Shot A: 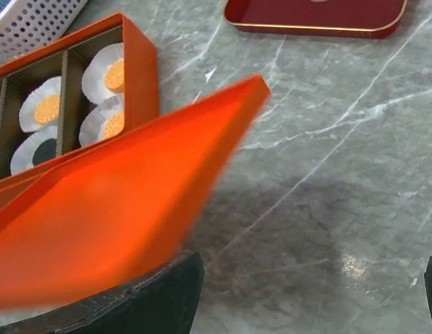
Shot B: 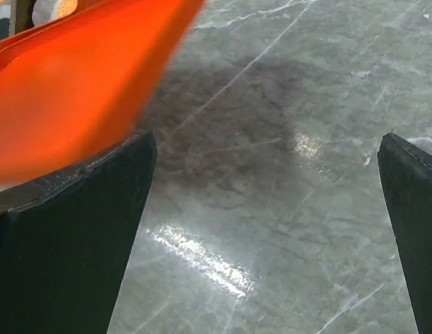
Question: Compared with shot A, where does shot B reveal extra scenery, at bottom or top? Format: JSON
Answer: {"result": "bottom"}

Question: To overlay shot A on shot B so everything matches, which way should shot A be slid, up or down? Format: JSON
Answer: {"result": "up"}

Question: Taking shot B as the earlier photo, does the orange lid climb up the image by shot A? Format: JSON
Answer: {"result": "no"}

